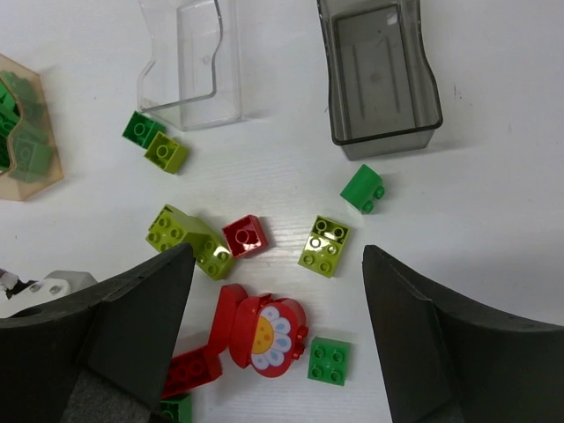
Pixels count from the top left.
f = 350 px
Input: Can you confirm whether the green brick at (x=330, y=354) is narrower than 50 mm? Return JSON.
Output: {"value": true}
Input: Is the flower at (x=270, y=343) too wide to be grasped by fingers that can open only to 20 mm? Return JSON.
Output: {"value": true}
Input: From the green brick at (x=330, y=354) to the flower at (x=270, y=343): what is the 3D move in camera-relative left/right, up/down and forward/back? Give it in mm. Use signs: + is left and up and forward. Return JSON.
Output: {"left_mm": 50, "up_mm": 9, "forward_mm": 2}
